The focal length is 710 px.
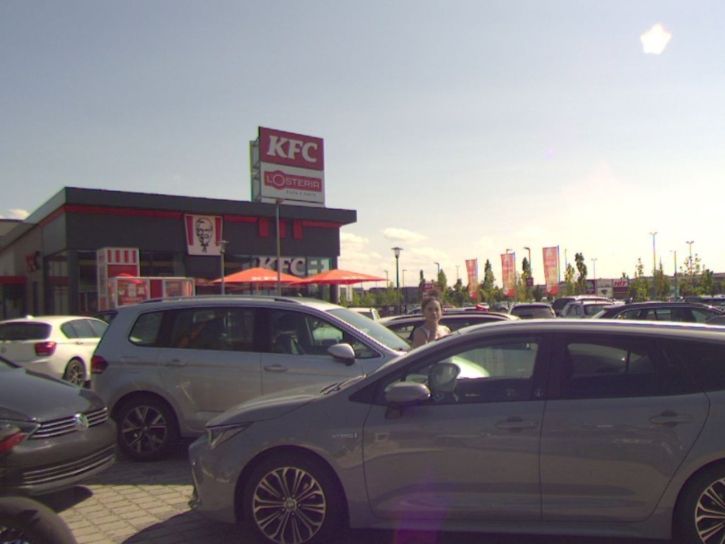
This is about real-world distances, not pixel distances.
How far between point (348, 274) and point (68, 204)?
1291 centimetres

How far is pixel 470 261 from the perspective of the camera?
2970 inches

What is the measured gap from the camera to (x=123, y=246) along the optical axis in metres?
35.6

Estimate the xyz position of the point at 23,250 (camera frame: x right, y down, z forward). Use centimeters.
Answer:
(-1852, -106, 4233)

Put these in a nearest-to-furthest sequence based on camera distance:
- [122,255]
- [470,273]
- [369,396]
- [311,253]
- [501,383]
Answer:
1. [369,396]
2. [501,383]
3. [122,255]
4. [311,253]
5. [470,273]

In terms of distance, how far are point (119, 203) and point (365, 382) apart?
3166 centimetres

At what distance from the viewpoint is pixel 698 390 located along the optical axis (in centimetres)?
402

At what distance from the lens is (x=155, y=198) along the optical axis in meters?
35.1

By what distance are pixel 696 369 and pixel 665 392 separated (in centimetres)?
65

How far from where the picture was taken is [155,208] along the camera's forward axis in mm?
35691

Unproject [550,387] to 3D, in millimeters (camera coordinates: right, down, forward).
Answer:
(1150, 681, 4231)

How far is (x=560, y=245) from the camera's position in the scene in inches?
2391

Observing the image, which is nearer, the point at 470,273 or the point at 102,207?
the point at 102,207

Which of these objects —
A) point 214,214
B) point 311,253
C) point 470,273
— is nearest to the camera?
point 214,214

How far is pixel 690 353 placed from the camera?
4.20 meters

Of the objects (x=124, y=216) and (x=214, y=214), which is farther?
(x=214, y=214)

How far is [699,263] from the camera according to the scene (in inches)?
1791

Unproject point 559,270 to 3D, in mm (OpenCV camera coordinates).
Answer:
(17204, -119, 60471)

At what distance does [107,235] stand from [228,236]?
585 cm

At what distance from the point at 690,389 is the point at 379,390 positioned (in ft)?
6.25

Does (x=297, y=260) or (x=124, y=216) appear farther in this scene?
(x=297, y=260)

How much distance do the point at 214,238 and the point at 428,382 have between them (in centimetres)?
3455

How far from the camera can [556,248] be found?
60.9 meters
